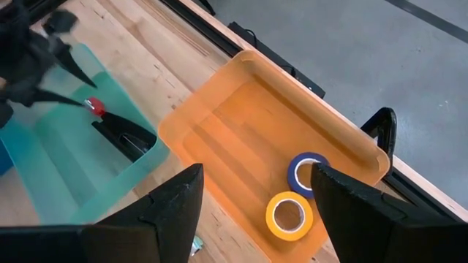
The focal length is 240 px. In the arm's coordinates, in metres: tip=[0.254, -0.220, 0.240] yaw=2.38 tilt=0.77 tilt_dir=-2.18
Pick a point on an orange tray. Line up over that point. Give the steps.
Orange tray: pixel (241, 116)
Spot straight below the gripper: (271, 210)
Offset right in the picture ~ -0.041 m
Offset up in the picture ~ 0.150 m
Picture right, in the arm's axes = (cos(yaw), sin(yaw)) = (cos(2.38), sin(2.38)) = (-0.724, 0.690)
Picture up, in the arm's axes = (-sin(yaw), cos(yaw)) = (-0.690, -0.724)
Move = offset right * picture right + offset up * picture up = -0.041 * (-0.724, 0.690) + 0.150 * (-0.690, -0.724) = (-0.074, -0.137) m
Goal = tip + move = (0.254, -0.220) + (-0.074, -0.137) = (0.180, -0.357) m
Distance to move = sqrt((-0.074)**2 + (-0.137)**2) = 0.156 m
Lined up already (within 0.02 m)? 0.156 >= 0.02, so no
